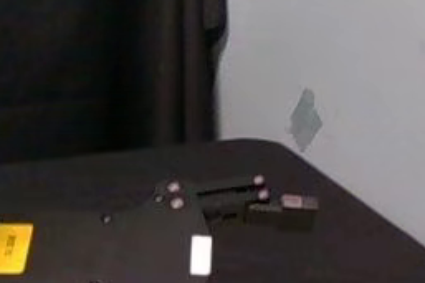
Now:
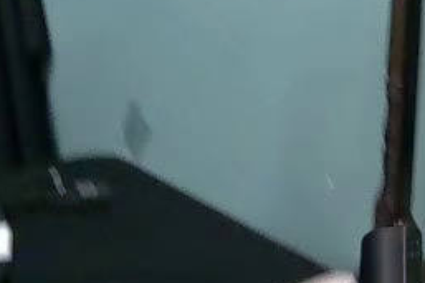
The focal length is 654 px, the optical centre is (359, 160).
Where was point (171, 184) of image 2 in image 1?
[337, 183]
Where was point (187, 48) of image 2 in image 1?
[378, 41]
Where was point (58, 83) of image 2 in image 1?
[229, 61]
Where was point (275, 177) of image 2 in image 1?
out of view
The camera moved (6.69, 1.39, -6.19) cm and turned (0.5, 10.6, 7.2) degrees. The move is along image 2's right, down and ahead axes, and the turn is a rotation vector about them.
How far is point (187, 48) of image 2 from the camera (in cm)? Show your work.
Match in image 1: (378, 41)
Lens distortion: small
With the camera's turn undone = (378, 41) rotated by (-0.5, -10.6, -7.2) degrees = (242, 51)
Disparity in x = 242 − 187 = 55 px
Pixels from centre = 242 − 359 = -117 px
Depth = (focal length × move right − pixels from centre × move ahead) ÷ disparity = (654 × 6.69 − (-117) × (-6.19)) ÷ 55 = (4375.26 − 724.23) ÷ 55 = 3651.03 ÷ 55 = 66.4 cm
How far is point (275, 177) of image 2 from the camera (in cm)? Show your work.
Match in image 1: out of view, so can't triangulate
Depth by eye ≈ 60.7 cm
